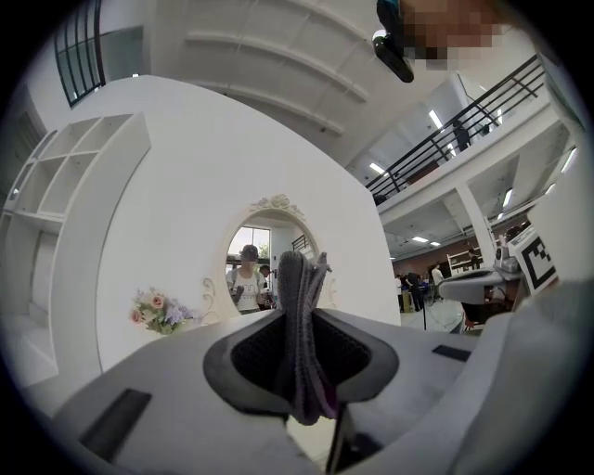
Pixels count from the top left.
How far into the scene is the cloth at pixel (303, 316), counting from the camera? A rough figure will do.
About 97 mm

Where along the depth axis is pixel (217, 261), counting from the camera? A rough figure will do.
About 518 mm

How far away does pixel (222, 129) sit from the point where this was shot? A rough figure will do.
About 797 mm

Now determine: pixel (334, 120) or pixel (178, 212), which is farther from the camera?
Pixel (334, 120)

